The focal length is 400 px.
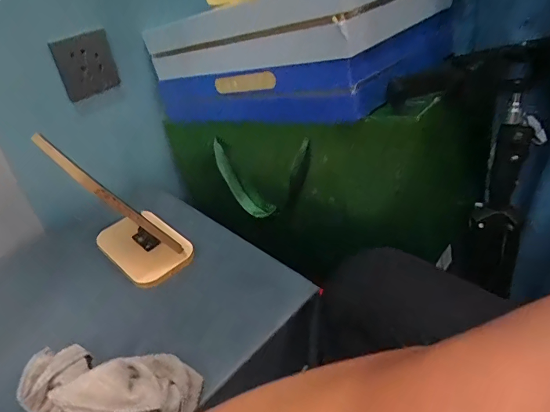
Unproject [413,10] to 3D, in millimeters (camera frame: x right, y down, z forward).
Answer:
(172, -244, 494)

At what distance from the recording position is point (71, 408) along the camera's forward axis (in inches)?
13.37

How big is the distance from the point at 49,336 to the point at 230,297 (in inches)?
9.49

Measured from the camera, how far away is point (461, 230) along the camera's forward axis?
55.0cm

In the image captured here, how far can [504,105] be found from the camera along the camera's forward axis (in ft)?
1.530

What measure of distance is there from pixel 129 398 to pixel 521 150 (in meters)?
0.496

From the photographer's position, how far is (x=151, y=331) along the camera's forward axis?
1.627 feet

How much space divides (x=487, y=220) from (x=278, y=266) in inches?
11.14

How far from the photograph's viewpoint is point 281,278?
508mm

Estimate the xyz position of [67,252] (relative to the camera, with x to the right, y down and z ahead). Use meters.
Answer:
(-0.314, 0.071, 0.593)

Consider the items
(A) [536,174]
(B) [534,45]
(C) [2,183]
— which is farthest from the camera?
(C) [2,183]

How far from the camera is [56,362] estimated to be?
0.376 meters

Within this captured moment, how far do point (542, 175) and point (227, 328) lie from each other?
432 mm

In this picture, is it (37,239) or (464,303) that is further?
(37,239)

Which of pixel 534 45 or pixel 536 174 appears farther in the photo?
pixel 536 174

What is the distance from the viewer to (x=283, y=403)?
20.5cm

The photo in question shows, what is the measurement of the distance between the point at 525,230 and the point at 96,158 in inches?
25.74

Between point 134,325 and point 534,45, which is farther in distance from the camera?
point 134,325

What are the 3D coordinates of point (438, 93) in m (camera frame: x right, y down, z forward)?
(0.182, -0.126, 0.442)

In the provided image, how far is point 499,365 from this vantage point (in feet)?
0.602

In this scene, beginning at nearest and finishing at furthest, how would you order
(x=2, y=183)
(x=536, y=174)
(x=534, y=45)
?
(x=534, y=45) < (x=536, y=174) < (x=2, y=183)

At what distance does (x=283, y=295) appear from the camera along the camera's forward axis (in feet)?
1.591

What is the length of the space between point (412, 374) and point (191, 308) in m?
0.374
